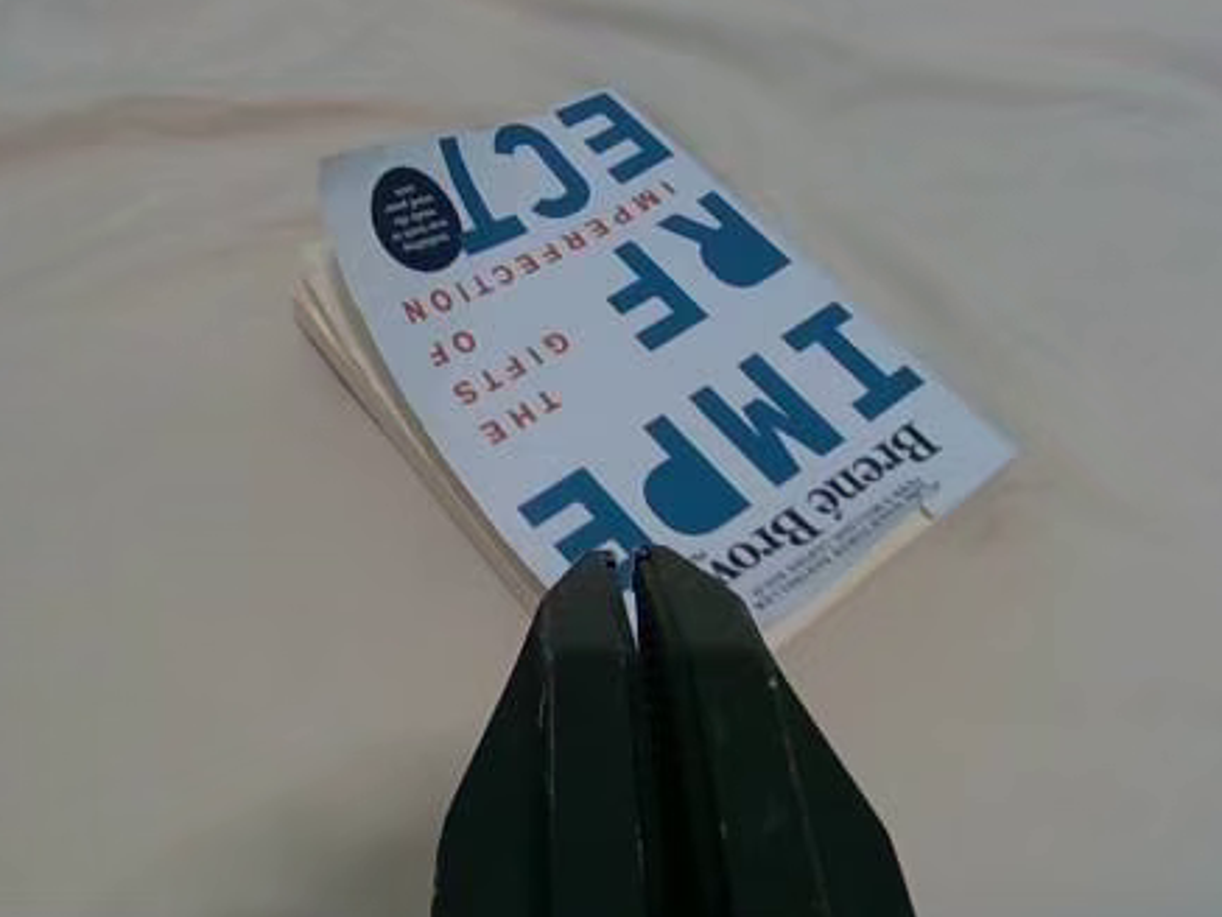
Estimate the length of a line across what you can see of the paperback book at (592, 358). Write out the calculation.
True size ≈ 19.5 cm
Edges: (363, 151), (848, 590)
Size in the image = √((848 − 363)² + (590 − 151)²) = 654 px
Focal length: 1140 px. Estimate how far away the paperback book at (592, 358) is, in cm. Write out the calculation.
Depth = focal length × true size / size in the image = 1140 × 19.5 / 654 = 34.0 cm
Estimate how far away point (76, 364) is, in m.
0.406
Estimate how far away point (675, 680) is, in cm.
8.2
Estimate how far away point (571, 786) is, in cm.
7.3
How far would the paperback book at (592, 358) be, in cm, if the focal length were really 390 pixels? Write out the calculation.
Depth = focal length × true size / size in the image = 390 × 19.5 / 654 = 11.6 cm
